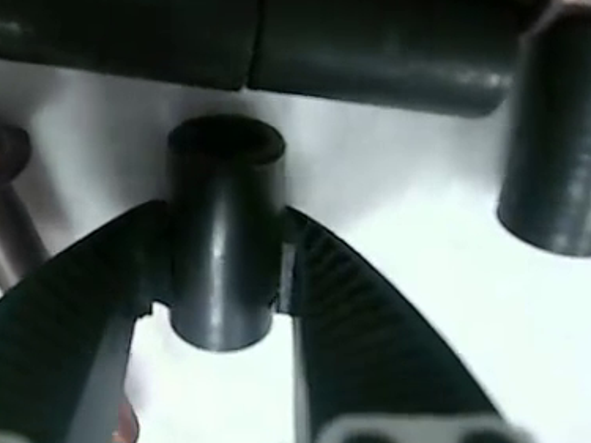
Edge to edge, the black sleeve at (223,197) spans 1.7 centimetres.
Taking its longest dimension, the black sleeve at (223,197) measures about 3.8 centimetres.
The distance between the lens and the black sleeve at (223,197) is 10.5 centimetres.
